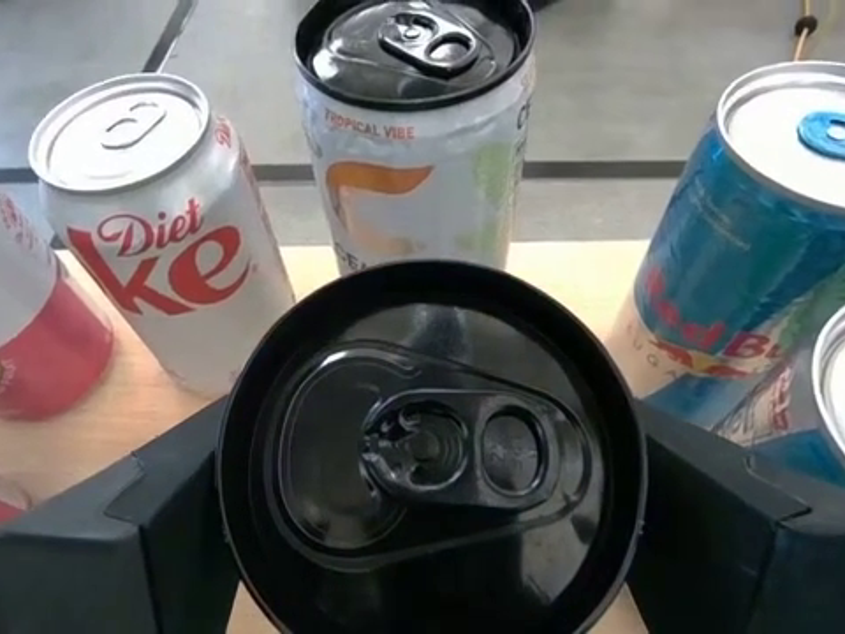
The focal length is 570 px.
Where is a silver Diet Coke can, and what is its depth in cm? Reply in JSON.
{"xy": [150, 201], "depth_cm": 15.6}
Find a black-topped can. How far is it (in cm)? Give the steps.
Position in the image: (432, 442)
Edges: (220, 446), (643, 446)
Span in pixels = 643 - 220 = 423 px
Actual span ≈ 6.0 cm
Distance = focal length * actual span / span in pixels = 570 * 6.0 / 423 = 8.1 cm
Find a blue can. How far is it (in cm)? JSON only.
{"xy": [812, 191], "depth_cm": 12.2}
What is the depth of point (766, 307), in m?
0.148
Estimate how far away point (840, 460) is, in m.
0.091
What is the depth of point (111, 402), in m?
0.258
